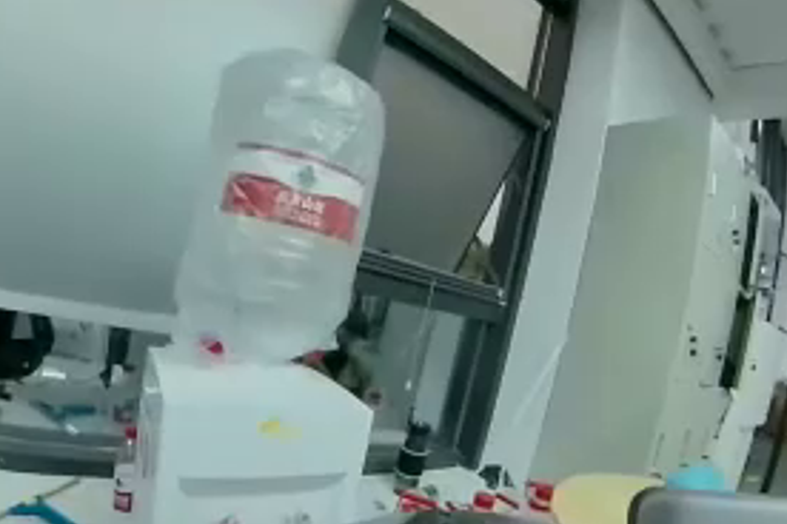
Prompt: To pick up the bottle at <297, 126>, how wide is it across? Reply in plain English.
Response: About 9.1 in across.

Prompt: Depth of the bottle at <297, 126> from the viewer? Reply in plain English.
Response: Estimated at 21.0 in.

